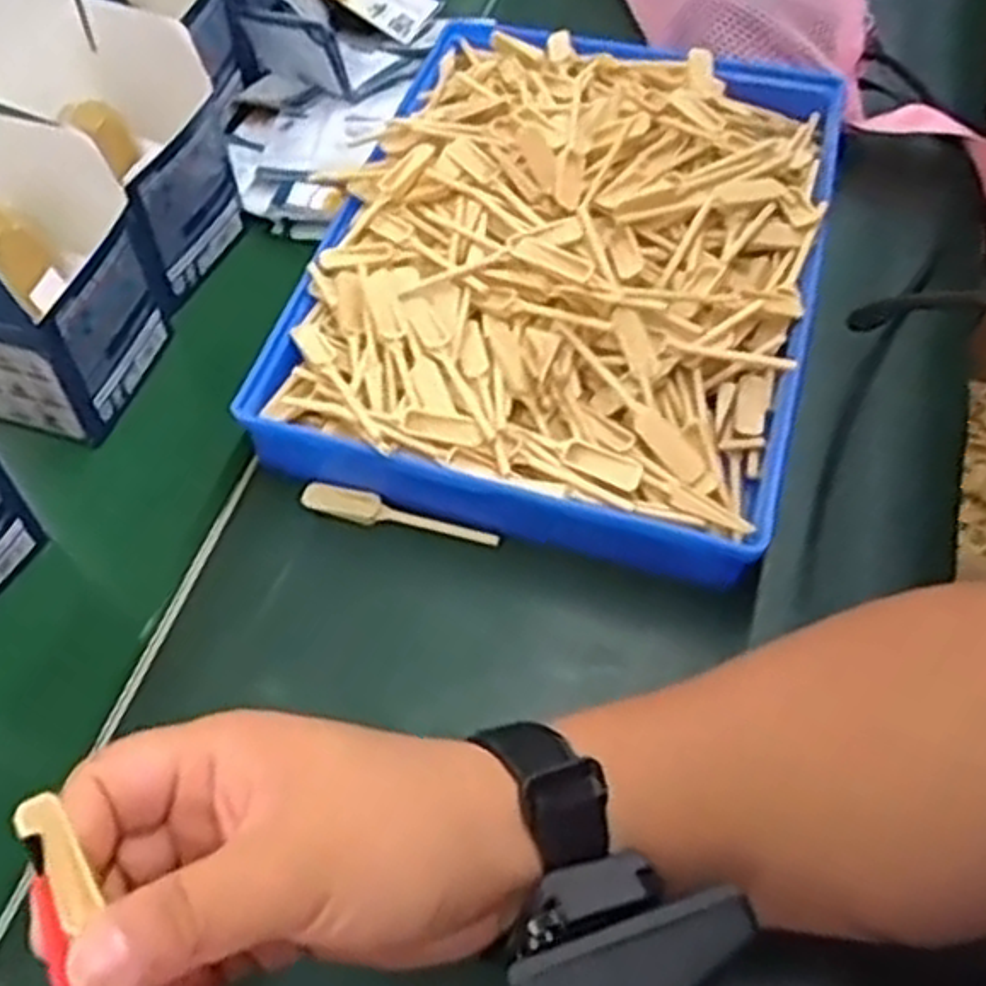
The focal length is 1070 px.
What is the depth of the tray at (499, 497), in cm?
53.2
